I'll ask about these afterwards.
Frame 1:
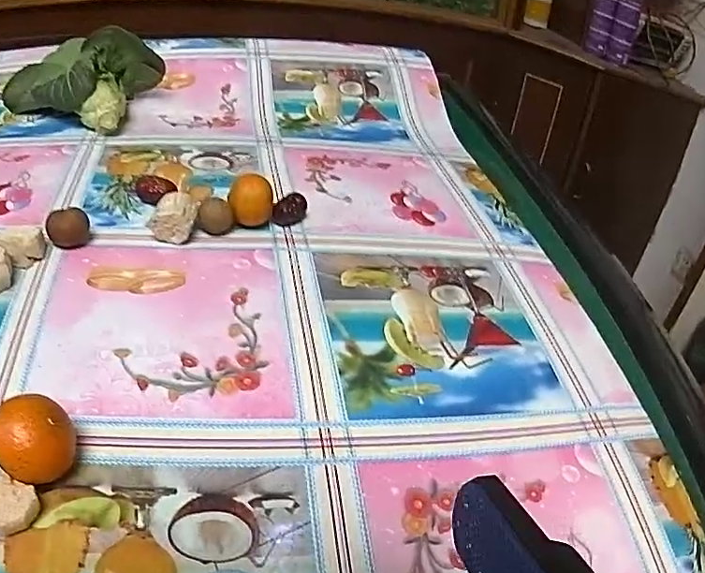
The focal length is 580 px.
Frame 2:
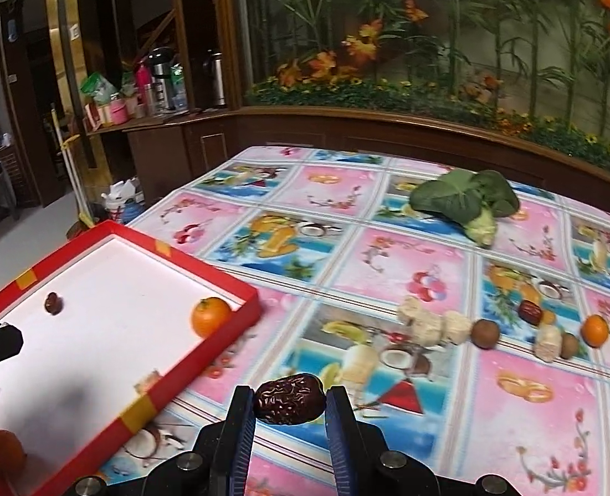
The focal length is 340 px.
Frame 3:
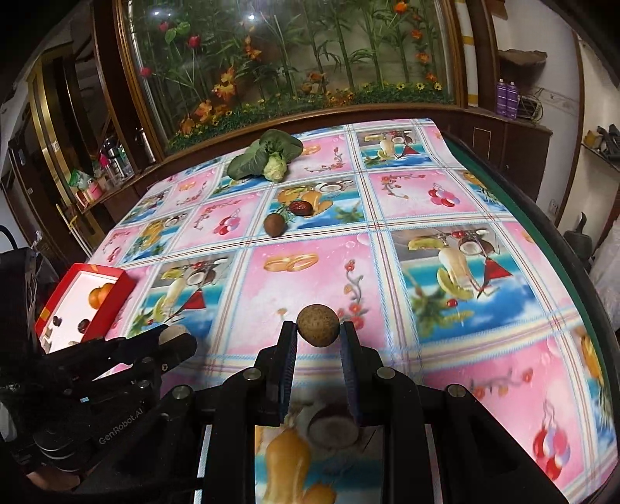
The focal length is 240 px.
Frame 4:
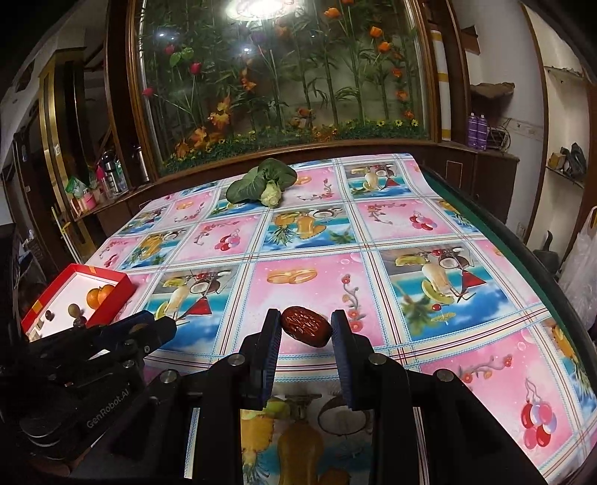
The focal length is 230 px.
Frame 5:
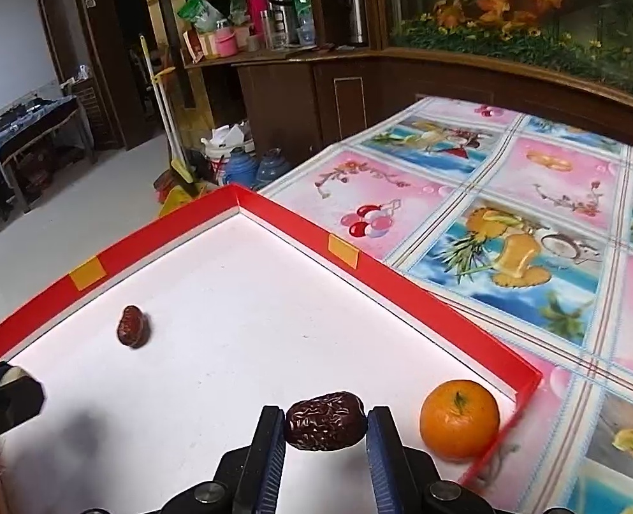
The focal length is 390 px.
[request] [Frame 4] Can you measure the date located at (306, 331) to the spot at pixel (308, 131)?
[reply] 1.286 meters
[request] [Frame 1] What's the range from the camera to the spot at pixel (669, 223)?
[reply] 1.552 meters
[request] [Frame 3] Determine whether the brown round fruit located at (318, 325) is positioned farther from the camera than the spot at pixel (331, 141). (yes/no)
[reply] no
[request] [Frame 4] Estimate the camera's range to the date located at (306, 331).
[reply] 0.113 meters
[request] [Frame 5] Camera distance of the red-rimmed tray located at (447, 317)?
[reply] 0.190 meters
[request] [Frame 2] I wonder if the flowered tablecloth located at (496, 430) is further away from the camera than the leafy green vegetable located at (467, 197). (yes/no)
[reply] no
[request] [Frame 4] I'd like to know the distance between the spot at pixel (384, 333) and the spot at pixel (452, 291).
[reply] 0.089 meters
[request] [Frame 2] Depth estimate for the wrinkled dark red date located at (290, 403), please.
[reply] 0.109 meters
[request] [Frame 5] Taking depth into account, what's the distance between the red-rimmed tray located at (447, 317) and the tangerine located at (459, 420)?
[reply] 0.063 meters
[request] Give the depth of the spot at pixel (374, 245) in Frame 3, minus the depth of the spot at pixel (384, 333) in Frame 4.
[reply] 0.056 meters
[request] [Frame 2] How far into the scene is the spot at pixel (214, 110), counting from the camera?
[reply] 1.490 meters
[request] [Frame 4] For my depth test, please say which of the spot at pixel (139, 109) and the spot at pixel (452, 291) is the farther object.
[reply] the spot at pixel (139, 109)
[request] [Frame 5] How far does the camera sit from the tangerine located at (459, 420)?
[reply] 0.137 meters
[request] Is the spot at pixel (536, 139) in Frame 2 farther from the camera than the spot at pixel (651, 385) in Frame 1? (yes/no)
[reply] yes
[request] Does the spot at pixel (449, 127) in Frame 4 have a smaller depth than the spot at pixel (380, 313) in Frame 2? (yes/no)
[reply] no
